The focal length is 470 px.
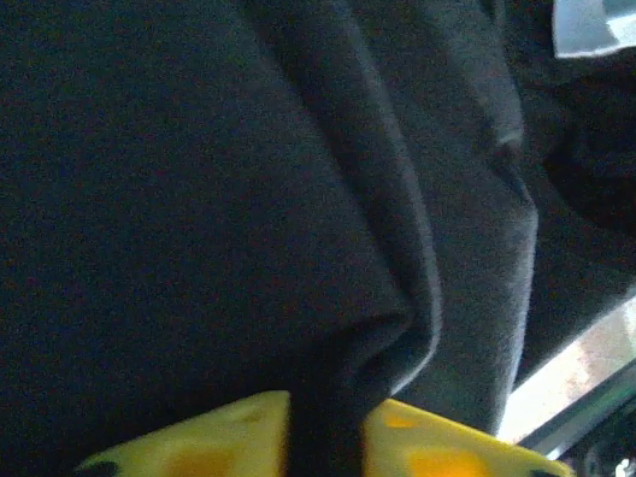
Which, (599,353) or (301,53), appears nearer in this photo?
(301,53)

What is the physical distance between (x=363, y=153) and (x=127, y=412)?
0.236ft

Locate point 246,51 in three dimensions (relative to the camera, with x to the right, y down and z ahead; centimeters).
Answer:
(-1.5, -3.9, 9.9)

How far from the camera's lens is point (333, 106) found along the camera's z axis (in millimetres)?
105

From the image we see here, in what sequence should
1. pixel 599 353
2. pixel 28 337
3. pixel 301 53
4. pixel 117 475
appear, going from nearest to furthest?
pixel 117 475
pixel 28 337
pixel 301 53
pixel 599 353

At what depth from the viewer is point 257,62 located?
3.94 inches

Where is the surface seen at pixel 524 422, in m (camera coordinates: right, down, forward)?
(0.135, 0.120, 0.302)

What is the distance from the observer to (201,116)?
0.10 metres

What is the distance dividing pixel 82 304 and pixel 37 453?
27 mm

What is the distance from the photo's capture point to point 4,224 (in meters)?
0.08

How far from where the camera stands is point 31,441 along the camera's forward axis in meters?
0.08

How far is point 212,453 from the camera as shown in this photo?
7.0cm

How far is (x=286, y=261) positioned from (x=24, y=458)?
0.06 metres

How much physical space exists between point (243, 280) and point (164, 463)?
40 mm

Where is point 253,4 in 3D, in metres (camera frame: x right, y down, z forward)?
(-0.014, -0.050, 0.101)

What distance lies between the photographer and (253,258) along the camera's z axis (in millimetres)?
98

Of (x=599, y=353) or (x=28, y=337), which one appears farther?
(x=599, y=353)

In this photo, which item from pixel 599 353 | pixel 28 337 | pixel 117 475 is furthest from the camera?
pixel 599 353

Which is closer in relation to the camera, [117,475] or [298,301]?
[117,475]

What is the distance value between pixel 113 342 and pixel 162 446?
27mm

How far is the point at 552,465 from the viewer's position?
0.209ft

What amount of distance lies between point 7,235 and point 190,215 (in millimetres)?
32

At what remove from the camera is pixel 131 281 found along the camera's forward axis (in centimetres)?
8.9
